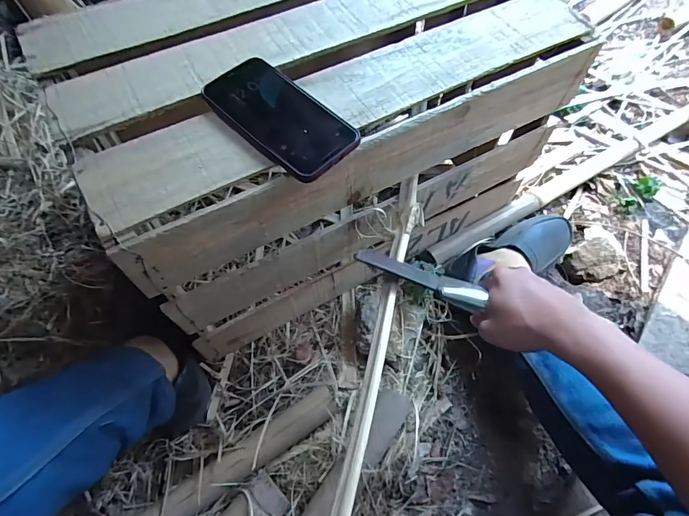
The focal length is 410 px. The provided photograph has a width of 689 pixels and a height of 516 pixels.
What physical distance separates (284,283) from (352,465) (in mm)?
271

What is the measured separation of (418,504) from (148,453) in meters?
0.383

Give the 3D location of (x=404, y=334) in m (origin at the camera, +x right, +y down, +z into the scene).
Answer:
(0.093, 0.117, 0.632)

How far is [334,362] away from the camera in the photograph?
631mm

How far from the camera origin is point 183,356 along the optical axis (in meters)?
0.565

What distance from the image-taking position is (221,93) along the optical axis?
412mm

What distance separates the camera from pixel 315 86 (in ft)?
1.444

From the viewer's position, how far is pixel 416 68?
45.5 cm

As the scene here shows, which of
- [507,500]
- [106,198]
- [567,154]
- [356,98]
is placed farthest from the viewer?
[567,154]

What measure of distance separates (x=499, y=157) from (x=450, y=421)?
0.384 m

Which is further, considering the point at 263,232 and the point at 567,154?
the point at 567,154

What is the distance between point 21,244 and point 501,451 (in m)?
0.860

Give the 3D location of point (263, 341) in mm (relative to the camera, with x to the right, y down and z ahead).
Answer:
(-131, 134, 666)

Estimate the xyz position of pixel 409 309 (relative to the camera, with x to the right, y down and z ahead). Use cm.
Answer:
(10.2, 8.0, 64.5)

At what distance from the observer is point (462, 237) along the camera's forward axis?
0.719 metres

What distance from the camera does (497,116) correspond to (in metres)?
0.499

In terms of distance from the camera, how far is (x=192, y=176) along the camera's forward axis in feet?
1.249

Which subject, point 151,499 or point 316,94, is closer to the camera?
point 316,94

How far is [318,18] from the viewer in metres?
0.493

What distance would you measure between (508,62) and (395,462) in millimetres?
510

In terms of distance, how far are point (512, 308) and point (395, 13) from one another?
0.372 m

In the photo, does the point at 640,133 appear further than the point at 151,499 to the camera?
Yes

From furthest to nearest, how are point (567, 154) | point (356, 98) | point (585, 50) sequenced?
point (567, 154), point (585, 50), point (356, 98)
